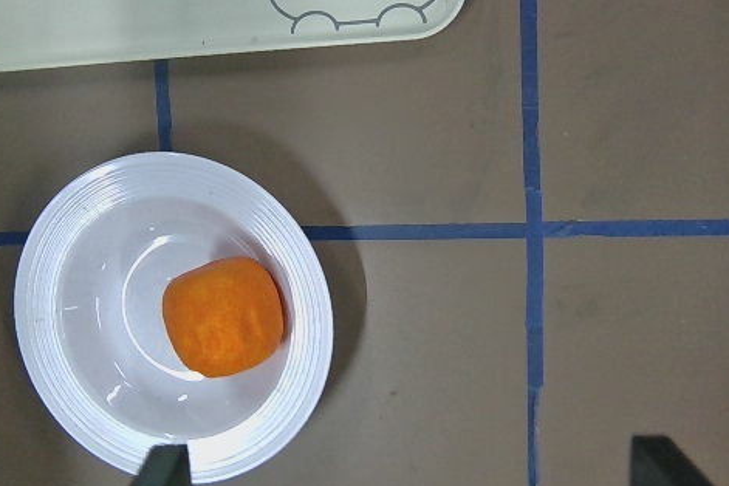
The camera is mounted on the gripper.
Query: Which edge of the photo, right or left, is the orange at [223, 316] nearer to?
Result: Left
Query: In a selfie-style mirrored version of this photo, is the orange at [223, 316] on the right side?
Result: Yes
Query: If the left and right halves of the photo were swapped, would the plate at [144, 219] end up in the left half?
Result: No
